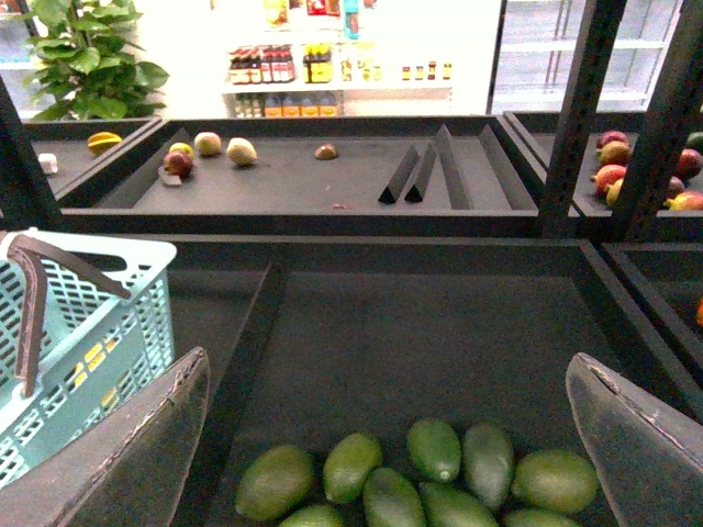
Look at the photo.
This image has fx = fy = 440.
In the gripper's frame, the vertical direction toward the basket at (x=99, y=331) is down.
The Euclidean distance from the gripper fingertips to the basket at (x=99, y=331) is 40 cm.
